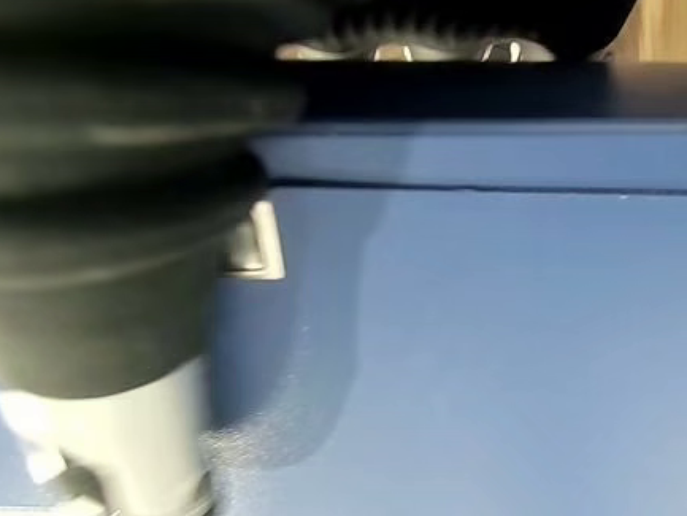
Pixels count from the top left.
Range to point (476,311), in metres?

It's 0.103 metres away.

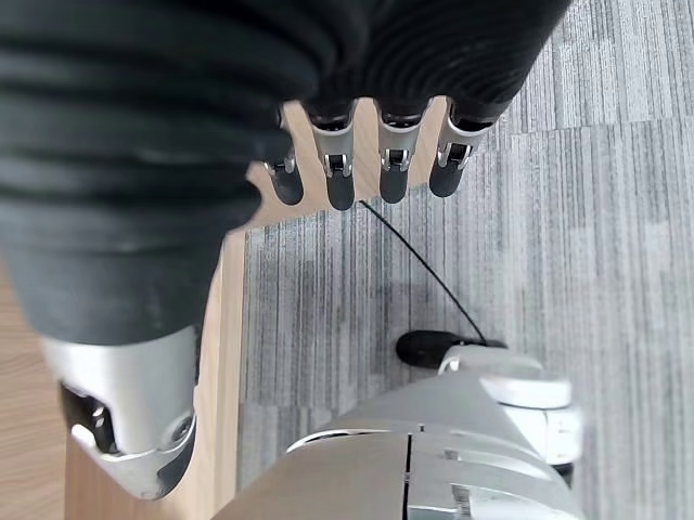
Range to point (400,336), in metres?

It's 0.547 metres away.

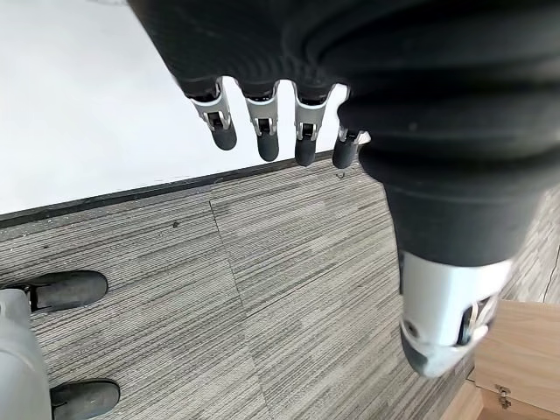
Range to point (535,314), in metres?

It's 0.958 metres away.

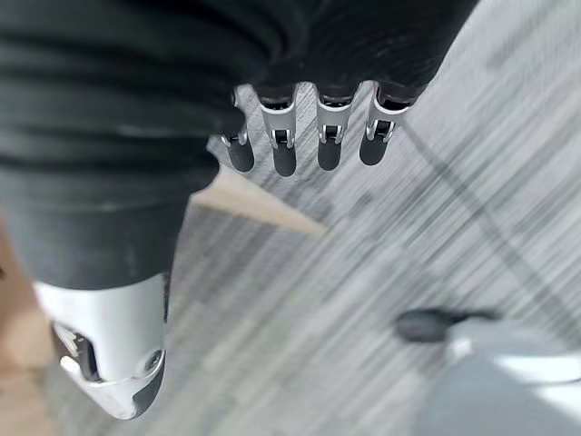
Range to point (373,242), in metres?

It's 0.525 metres away.

